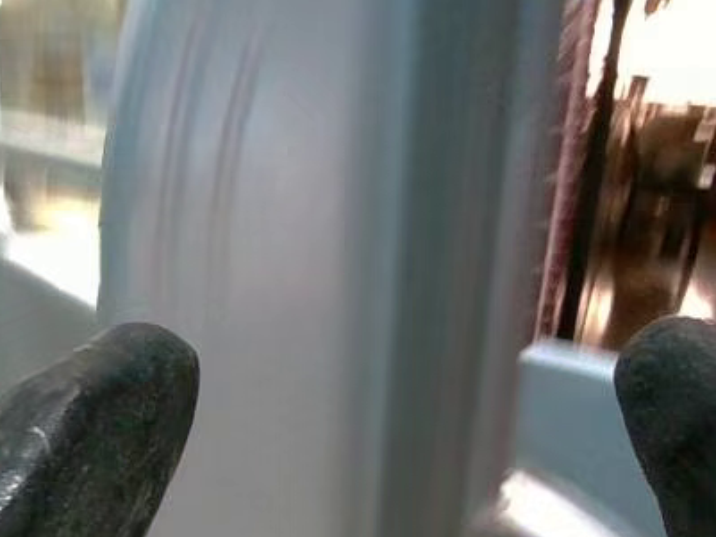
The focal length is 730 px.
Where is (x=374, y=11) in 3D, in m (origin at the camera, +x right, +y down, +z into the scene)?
(0.004, -0.066, 0.192)

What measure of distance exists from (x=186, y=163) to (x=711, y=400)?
0.136 metres

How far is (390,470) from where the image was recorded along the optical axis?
219 mm

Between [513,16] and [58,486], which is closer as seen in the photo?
[58,486]

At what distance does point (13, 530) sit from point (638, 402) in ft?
0.250

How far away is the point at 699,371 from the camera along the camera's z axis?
0.086 meters

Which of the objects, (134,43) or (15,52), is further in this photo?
(15,52)

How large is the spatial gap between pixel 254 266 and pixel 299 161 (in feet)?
0.099

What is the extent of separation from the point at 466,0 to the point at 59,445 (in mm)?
162

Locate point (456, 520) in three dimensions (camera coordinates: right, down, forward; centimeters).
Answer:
(3.0, 7.8, 22.1)

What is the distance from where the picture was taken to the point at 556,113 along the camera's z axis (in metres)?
0.194

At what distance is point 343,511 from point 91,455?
0.164 metres

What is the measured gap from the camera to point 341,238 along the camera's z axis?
20.2 centimetres

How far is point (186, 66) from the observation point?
0.576ft

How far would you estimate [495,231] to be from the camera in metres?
0.198

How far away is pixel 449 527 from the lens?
0.221 metres

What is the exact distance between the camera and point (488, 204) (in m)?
0.197

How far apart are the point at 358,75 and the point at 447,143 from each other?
0.030m

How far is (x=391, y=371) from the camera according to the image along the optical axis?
214mm

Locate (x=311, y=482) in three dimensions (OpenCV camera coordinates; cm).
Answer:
(-1.4, 6.6, 21.8)

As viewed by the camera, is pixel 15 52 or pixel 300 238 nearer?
pixel 300 238

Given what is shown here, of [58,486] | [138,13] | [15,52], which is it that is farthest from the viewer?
[15,52]

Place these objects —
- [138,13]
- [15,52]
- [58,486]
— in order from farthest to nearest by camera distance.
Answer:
[15,52], [138,13], [58,486]
